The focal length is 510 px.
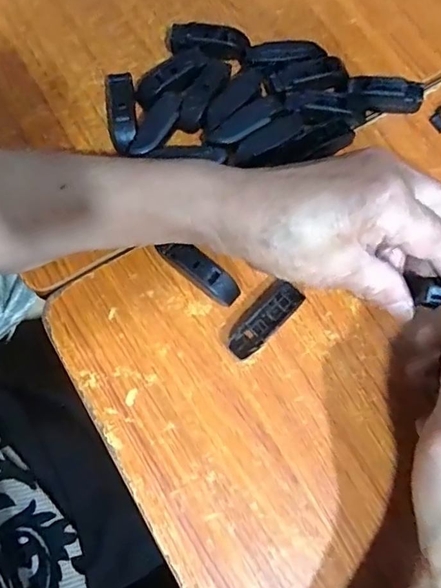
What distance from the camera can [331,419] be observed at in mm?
307

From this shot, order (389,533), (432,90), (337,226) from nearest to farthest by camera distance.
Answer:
(337,226) < (389,533) < (432,90)

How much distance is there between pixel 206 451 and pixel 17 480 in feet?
0.452

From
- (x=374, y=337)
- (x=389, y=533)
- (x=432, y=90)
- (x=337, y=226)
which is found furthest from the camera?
(x=432, y=90)

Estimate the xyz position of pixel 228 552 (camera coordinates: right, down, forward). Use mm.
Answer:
(4, 144, 285)

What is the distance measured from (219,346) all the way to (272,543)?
0.114 metres

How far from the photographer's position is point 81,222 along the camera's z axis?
272 millimetres

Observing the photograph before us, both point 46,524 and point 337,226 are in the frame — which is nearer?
point 337,226

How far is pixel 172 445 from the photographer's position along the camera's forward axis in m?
0.296

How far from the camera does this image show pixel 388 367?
0.316m

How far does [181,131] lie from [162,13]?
0.105 meters

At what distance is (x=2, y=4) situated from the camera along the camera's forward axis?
14.69 inches

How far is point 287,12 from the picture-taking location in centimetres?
38.0

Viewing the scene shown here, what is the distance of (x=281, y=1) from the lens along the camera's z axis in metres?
0.383

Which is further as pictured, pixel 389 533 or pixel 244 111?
pixel 244 111

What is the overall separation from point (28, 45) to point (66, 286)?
0.618ft

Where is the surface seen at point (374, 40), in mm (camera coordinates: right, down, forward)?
(113, -188, 382)

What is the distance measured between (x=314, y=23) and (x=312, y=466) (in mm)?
312

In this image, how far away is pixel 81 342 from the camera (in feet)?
1.005

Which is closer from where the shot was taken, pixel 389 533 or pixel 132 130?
pixel 389 533

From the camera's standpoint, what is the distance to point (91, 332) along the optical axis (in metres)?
0.308

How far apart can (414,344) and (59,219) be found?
0.685ft

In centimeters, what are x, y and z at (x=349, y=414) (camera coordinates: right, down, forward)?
(7.6, 7.1, 30.8)
